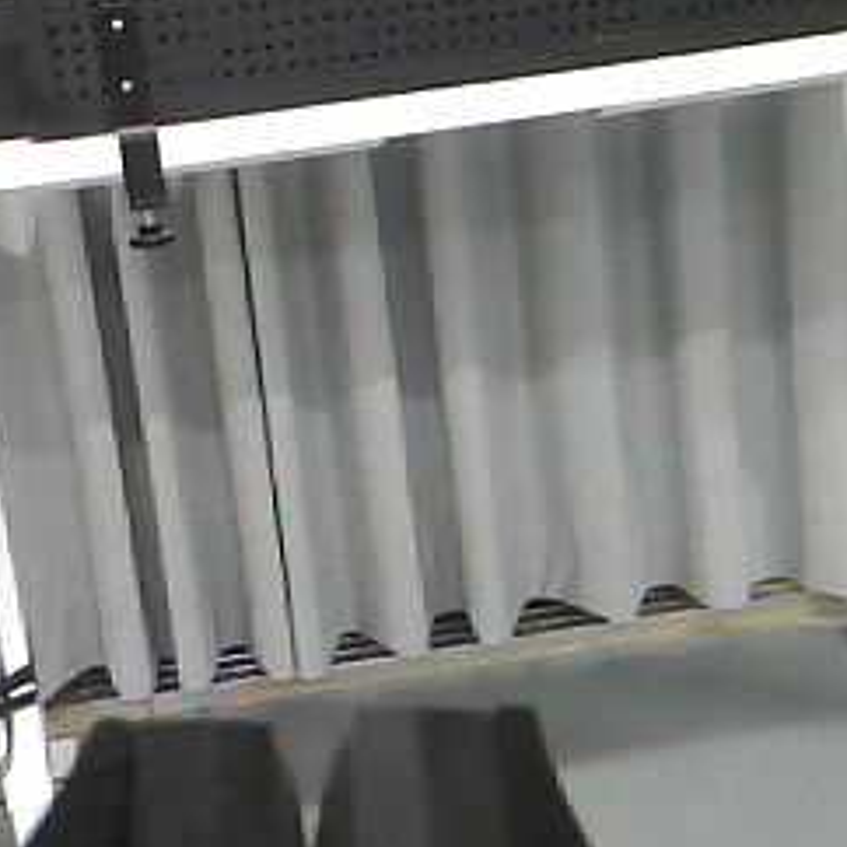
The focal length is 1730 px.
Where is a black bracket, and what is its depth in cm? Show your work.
Location: (120, 40)
Edge pixels: (114, 4), (155, 246)
Span in pixels = sqrt((155 - 114)^2 + (246 - 4)^2) = 245 px
Physical span ≈ 17.8 cm
Depth = focal length * physical span / span in pixels = 1730 * 17.8 / 245 = 125.7 cm
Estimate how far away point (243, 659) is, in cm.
219.9
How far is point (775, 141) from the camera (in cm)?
207.3
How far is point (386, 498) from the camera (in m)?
2.125
